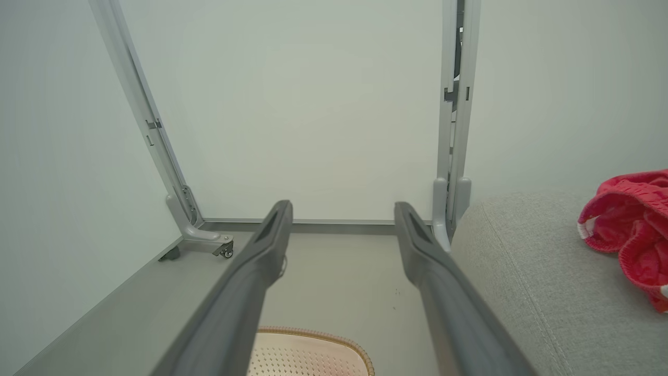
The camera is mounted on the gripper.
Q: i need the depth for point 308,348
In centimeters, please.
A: Depth: 47.5 cm.
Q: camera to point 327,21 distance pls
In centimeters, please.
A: I'd say 66.9 cm.
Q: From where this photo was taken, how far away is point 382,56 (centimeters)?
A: Approximately 67.9 cm.
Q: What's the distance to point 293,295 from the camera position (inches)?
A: That's 29.3 in.
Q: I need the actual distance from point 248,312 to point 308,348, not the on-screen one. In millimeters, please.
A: Around 486 mm.
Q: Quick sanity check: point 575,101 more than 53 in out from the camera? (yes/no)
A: No
